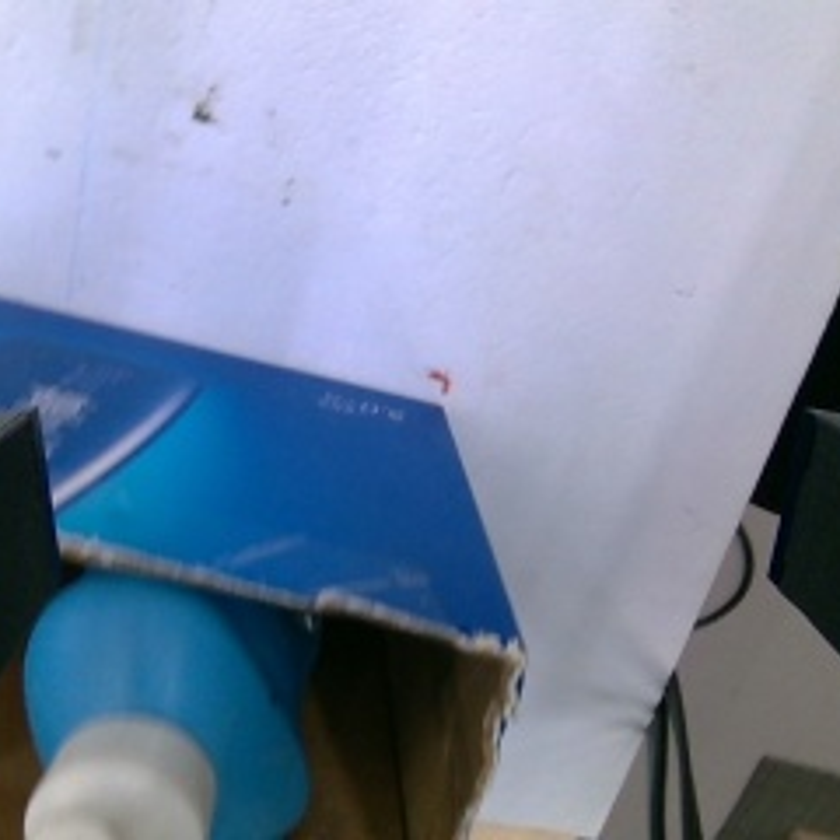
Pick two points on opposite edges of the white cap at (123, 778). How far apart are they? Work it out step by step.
True span ≈ 3.1 cm
Edge pixels: (43, 778), (215, 778)
Apparent span = 215 − 43 = 172 px
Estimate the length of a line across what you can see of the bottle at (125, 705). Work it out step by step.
True span ≈ 5.7 cm
Edge pixels: (29, 705), (299, 705)
Apparent span = 299 − 29 = 270 px
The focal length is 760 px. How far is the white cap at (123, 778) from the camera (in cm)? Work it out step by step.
Depth = focal length × true span ÷ apparent span = 760 × 3.1 ÷ 172 = 13.7 cm
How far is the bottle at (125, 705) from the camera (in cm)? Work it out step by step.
Depth = focal length × true span ÷ apparent span = 760 × 5.7 ÷ 270 = 16.0 cm
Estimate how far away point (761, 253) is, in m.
0.293
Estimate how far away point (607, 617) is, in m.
0.345
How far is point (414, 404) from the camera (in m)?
0.305
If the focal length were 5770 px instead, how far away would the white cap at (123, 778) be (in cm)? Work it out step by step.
Depth = focal length × true span ÷ apparent span = 5770 × 3.1 ÷ 172 = 104.0 cm
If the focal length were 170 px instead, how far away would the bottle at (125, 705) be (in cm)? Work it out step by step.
Depth = focal length × true span ÷ apparent span = 170 × 5.7 ÷ 270 = 3.6 cm
